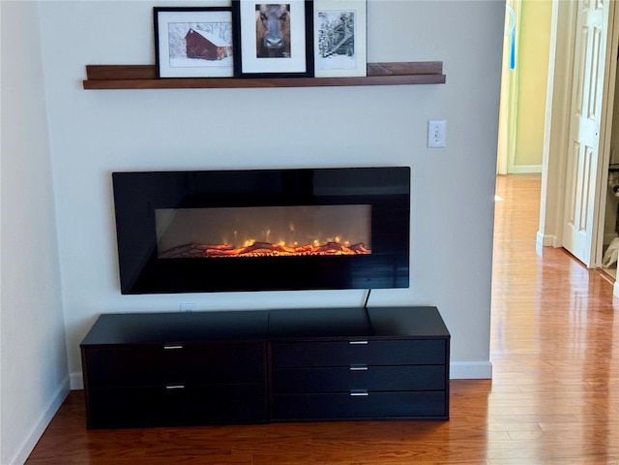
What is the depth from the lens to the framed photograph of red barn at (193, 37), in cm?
321.1
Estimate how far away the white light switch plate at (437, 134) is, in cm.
337.1
